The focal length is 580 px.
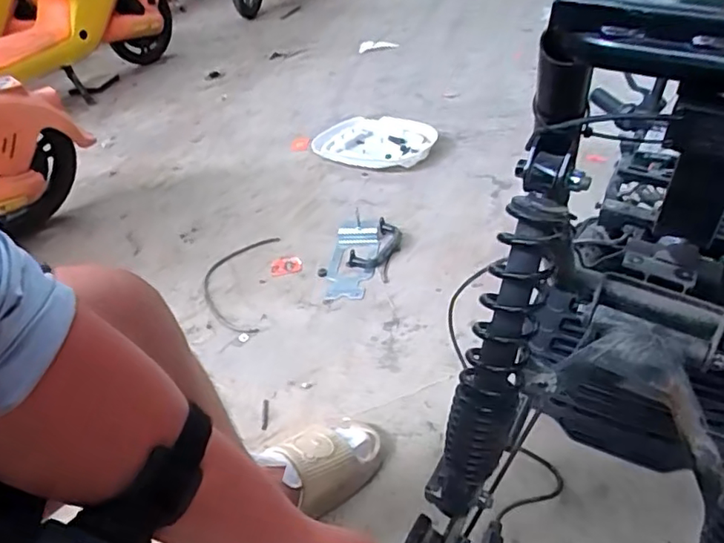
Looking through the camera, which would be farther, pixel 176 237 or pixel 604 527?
pixel 176 237

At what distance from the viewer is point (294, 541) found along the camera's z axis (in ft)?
1.21

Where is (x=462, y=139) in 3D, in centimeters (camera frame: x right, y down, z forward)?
(29.8, -39.3, 170.5)

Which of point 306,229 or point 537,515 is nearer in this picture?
point 537,515

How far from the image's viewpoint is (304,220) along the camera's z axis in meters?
1.41

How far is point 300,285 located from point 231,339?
0.586 feet

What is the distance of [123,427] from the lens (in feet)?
1.07

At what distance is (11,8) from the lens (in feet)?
7.44

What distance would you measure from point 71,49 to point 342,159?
129.5 cm

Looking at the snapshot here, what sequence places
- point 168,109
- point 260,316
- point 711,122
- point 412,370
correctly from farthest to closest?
point 168,109
point 260,316
point 412,370
point 711,122

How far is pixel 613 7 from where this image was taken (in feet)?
1.00

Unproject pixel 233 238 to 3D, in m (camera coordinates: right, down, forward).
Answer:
(-0.306, -0.079, 1.369)

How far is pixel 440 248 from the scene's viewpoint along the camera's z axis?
1.26 meters

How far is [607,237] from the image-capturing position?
28.48 inches

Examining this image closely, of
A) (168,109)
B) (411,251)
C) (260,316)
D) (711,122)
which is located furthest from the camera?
(168,109)

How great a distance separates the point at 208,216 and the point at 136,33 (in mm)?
1261

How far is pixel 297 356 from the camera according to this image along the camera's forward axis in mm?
1055

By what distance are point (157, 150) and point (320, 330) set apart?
38.32 inches

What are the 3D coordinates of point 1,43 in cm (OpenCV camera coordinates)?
(-138.9, -88.0, 222.4)

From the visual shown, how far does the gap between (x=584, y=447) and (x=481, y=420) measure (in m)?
0.46

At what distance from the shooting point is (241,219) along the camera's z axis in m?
1.39

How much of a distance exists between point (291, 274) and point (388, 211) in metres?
0.32

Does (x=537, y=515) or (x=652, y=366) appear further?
(x=537, y=515)
